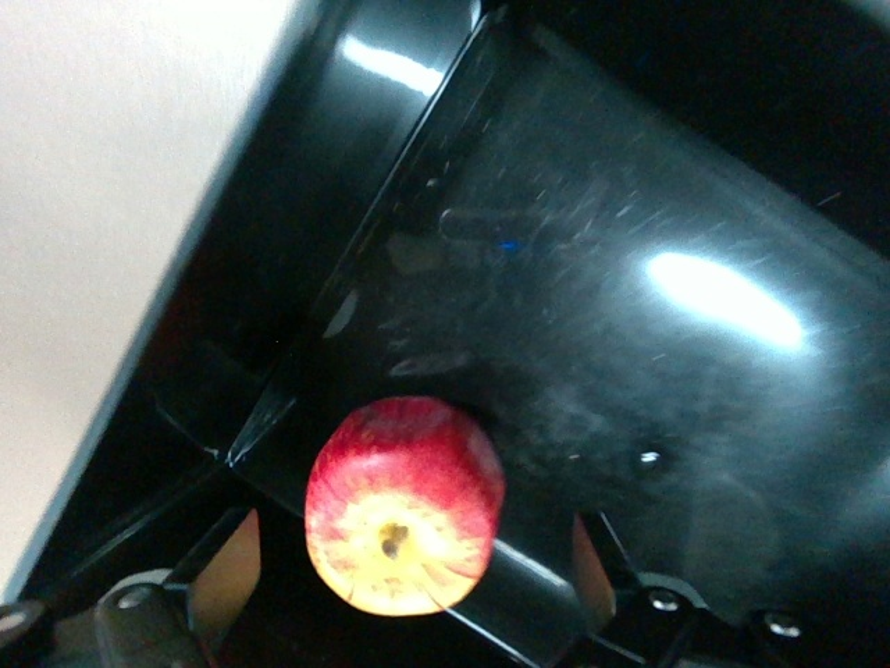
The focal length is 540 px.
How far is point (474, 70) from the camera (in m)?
0.20
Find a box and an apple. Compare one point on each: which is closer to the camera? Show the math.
Box: pixel (626, 279), depth ≈ 20.9 cm
Apple: pixel (403, 503), depth ≈ 17.1 cm
Depths: 17.1 < 20.9
Closer: apple
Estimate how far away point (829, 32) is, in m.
0.10
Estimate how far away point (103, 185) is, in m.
0.23
